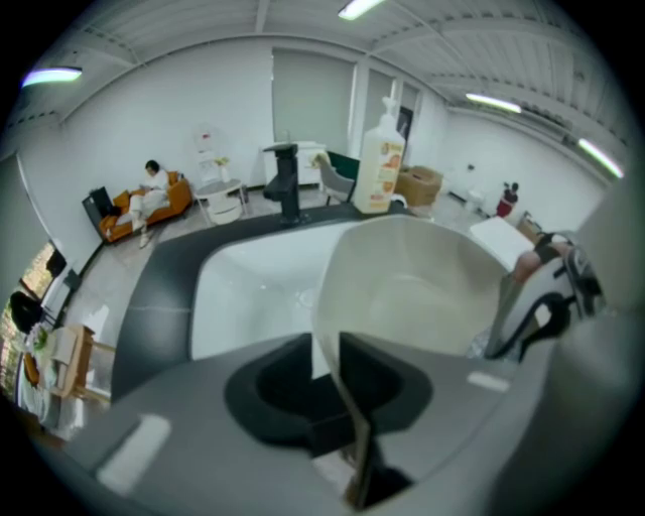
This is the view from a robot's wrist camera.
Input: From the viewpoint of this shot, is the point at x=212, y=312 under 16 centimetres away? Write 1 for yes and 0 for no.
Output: 0
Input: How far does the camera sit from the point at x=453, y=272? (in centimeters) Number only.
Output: 19.1
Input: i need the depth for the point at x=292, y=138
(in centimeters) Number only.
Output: 217.3
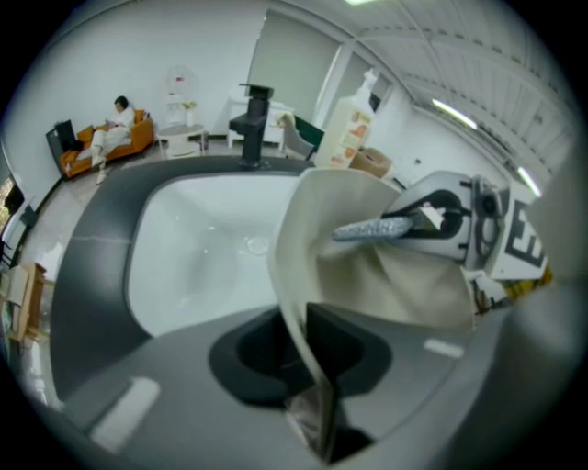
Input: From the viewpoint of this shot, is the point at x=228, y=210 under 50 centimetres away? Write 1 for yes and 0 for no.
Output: 1
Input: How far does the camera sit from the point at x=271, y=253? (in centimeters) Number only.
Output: 9.7
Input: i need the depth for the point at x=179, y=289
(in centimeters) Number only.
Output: 20.4
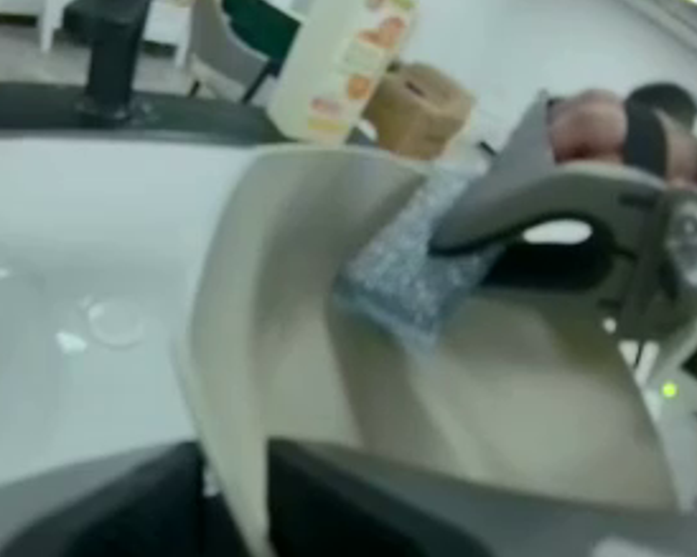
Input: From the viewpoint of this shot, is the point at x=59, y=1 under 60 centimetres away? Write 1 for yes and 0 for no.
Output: 0
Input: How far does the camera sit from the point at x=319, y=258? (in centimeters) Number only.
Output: 23.9
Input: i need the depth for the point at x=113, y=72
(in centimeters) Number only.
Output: 25.8
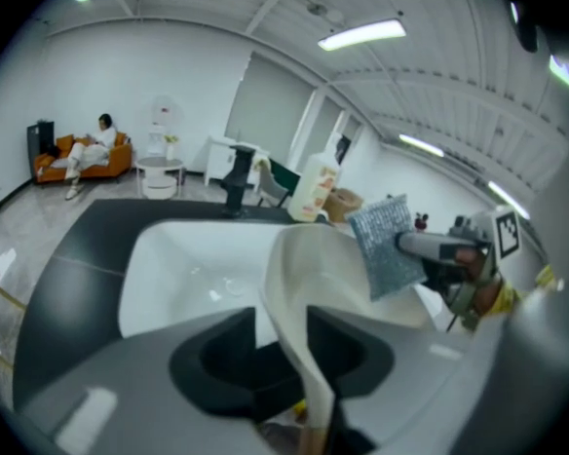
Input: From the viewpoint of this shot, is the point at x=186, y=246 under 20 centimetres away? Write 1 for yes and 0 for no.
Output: 0
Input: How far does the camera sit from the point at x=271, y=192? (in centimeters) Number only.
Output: 132.8
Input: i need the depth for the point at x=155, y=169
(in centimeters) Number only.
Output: 123.2
